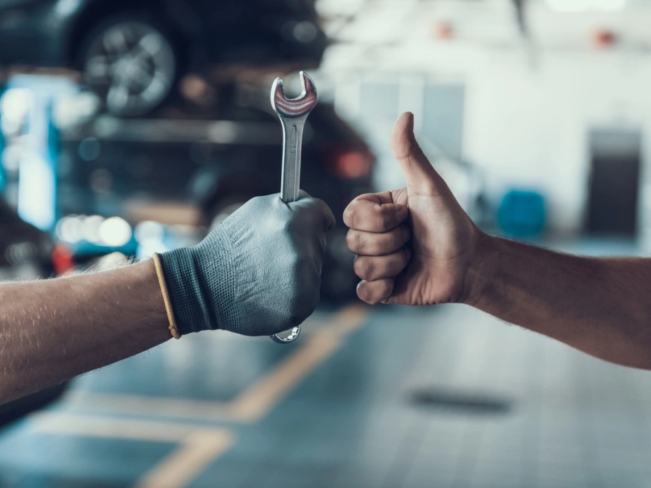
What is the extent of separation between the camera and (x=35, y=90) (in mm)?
5920

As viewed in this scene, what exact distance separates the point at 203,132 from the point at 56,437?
3.38 meters

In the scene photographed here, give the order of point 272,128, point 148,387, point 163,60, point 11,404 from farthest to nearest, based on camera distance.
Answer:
point 272,128, point 163,60, point 148,387, point 11,404

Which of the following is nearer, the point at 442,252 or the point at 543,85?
the point at 442,252

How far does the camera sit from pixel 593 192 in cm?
1537

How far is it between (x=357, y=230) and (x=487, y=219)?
13.3m

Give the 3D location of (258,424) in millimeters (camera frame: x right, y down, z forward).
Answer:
(-327, 874, 3687)

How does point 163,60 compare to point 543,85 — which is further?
point 543,85

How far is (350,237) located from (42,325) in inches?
20.1

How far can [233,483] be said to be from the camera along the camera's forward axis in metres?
3.02

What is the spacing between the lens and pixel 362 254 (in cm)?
131

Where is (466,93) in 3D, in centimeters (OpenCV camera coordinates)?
(283, -302, 1533)

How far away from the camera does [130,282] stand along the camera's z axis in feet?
3.84

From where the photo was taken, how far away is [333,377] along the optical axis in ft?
14.8

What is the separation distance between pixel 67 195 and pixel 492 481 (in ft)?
16.1

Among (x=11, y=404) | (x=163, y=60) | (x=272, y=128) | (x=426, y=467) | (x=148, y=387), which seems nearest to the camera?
(x=11, y=404)

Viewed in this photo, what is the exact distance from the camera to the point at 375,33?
8.62 m

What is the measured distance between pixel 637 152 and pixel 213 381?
13.1 metres

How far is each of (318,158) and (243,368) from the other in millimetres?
2083

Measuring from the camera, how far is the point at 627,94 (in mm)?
14257

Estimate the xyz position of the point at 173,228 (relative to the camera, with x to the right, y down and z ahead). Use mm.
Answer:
(-1286, -130, 6410)

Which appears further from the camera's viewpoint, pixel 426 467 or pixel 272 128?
pixel 272 128

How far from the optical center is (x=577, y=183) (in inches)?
582
